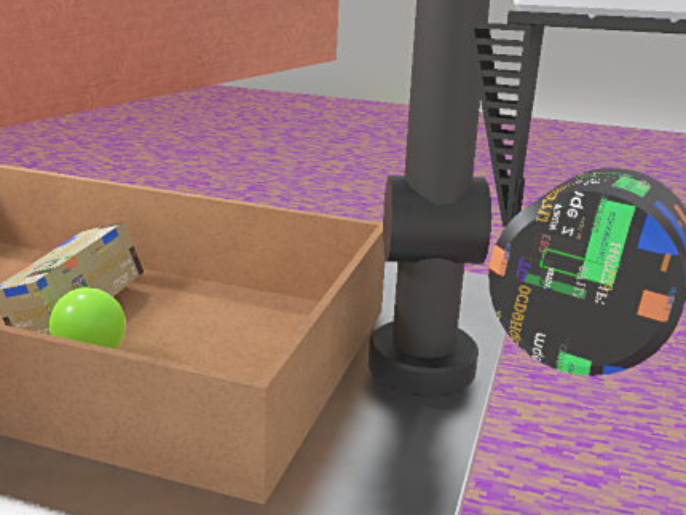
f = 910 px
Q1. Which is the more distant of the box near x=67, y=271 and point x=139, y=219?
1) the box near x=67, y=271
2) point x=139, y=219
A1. 2) point x=139, y=219

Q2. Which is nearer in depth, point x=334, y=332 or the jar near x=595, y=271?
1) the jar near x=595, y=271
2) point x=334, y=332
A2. 1) the jar near x=595, y=271

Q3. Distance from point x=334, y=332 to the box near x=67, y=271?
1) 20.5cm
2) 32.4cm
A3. 2) 32.4cm

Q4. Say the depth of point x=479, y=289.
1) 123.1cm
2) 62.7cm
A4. 1) 123.1cm

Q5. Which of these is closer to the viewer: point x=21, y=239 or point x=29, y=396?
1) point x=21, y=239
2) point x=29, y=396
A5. 2) point x=29, y=396

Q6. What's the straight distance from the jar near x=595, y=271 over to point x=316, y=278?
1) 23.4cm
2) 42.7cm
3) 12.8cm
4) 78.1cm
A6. 4) 78.1cm

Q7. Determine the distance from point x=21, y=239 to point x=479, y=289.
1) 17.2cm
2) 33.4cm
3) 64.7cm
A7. 3) 64.7cm

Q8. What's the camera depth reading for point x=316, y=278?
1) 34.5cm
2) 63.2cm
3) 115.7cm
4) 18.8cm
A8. 3) 115.7cm

